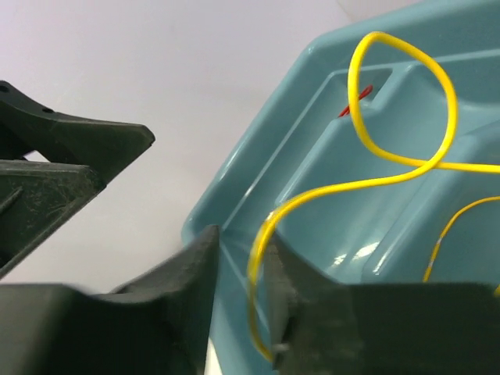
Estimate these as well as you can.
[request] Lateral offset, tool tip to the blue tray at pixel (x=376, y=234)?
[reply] 10.6 cm to the right
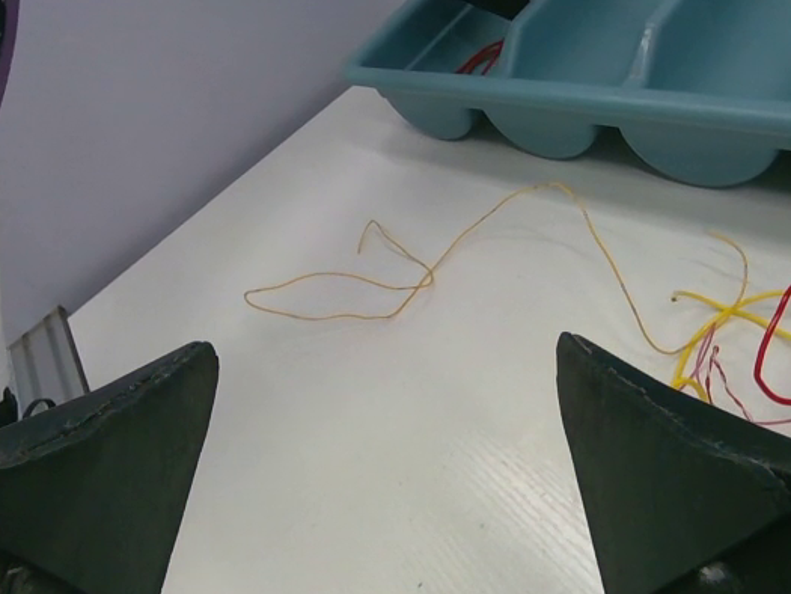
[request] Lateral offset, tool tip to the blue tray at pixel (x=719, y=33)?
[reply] 25.1 cm to the right
